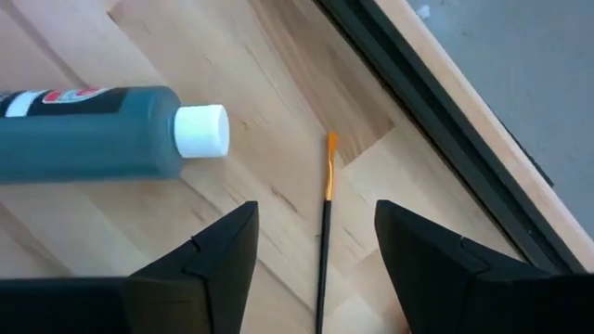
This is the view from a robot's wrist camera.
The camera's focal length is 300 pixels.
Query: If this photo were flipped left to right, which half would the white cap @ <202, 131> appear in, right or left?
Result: right
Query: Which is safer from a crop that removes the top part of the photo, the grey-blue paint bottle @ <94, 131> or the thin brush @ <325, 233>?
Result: the thin brush
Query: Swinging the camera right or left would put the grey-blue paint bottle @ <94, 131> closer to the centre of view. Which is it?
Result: left
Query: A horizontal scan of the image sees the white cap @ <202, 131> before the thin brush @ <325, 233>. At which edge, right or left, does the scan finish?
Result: right
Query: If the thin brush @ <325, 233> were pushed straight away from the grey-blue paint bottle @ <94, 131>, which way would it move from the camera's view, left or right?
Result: right
